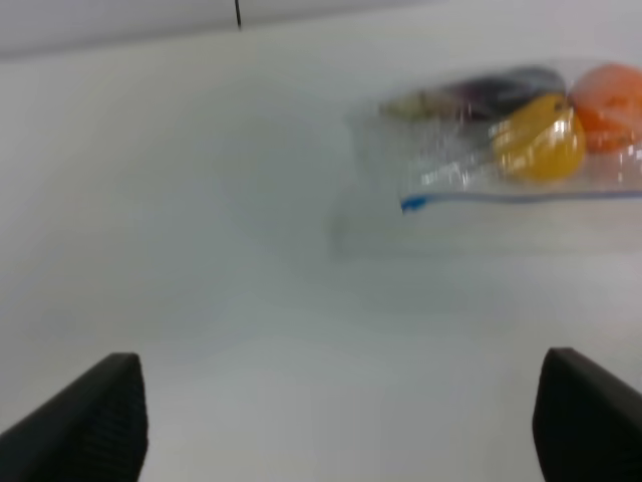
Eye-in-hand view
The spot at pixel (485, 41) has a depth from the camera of 67 centimetres.
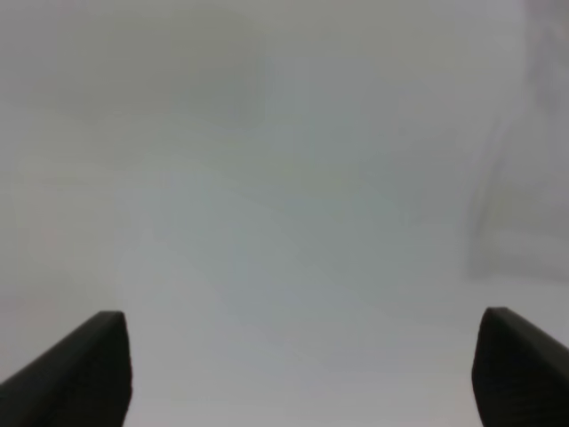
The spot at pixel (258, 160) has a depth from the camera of 22 centimetres.
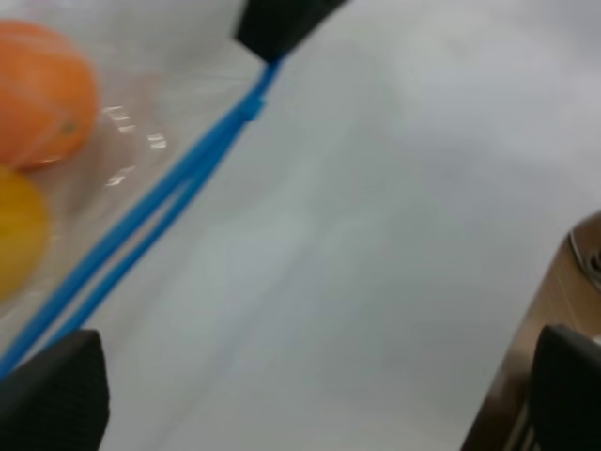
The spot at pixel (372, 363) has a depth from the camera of 27 centimetres.
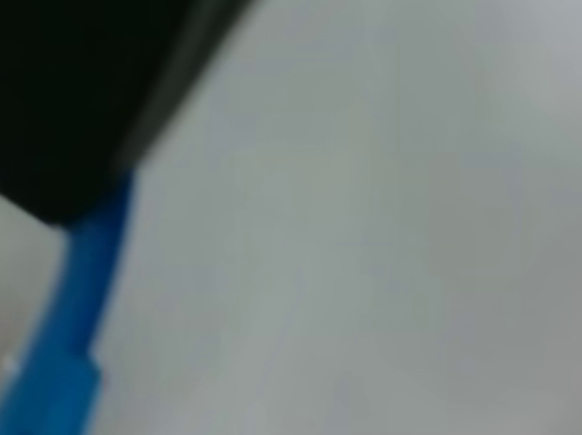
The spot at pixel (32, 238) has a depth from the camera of 21 centimetres.
